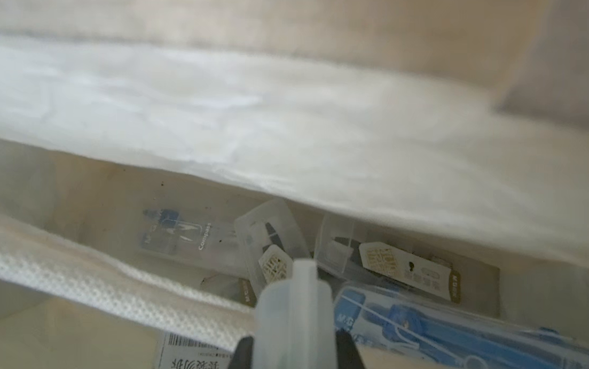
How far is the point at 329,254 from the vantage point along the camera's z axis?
264 mm

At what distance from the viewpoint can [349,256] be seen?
0.863 ft

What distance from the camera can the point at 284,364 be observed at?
0.081 m

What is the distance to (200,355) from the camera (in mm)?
253

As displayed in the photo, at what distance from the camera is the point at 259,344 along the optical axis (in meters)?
0.087

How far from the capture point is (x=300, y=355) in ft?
0.266
